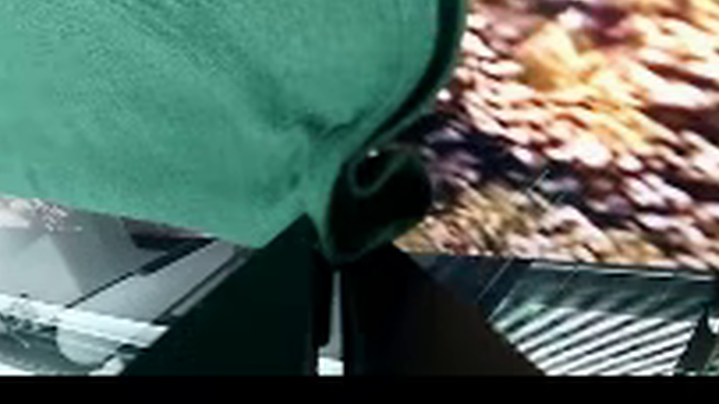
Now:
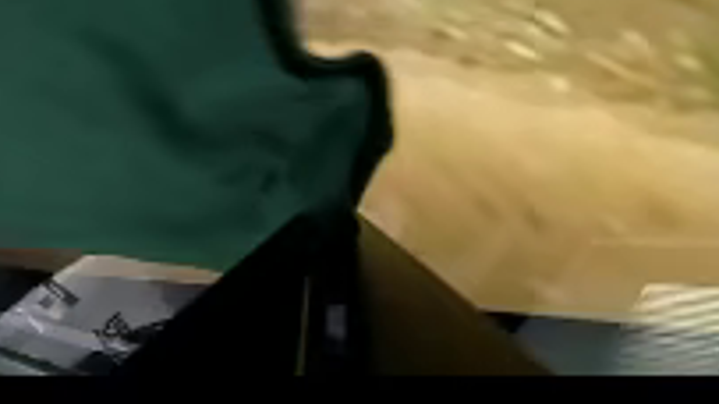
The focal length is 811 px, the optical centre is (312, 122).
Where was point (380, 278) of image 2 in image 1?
on the gripper
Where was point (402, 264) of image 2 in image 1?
on the gripper
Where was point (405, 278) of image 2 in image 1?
on the gripper
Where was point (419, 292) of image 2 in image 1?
on the gripper
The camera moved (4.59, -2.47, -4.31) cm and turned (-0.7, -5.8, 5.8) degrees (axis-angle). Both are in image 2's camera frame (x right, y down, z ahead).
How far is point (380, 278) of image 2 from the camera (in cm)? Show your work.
Match in image 1: it moves with the camera, so can't triangulate
Depth ≈ 15.7 cm
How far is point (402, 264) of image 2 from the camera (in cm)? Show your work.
Match in image 1: it moves with the camera, so can't triangulate
Depth ≈ 16.4 cm
